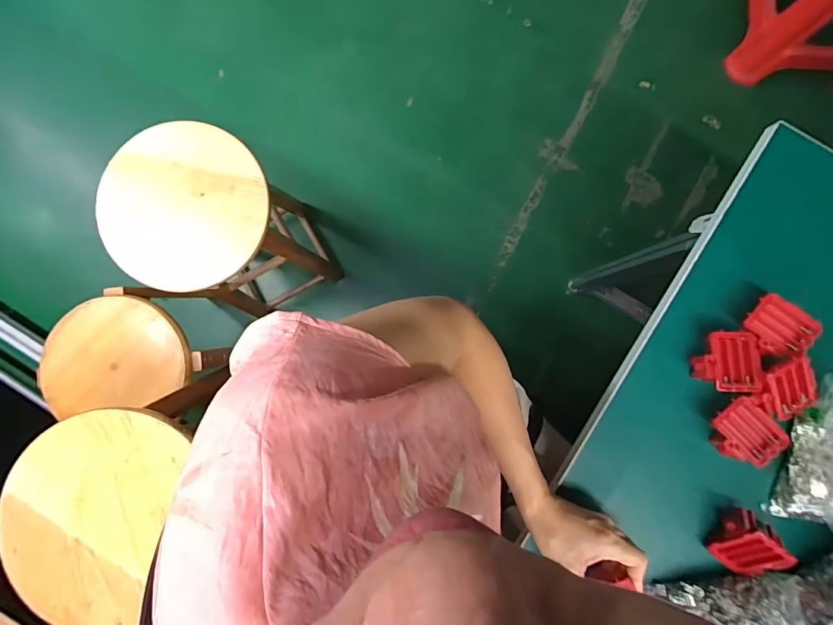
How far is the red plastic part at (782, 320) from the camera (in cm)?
45.8
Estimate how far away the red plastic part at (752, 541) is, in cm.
48.1
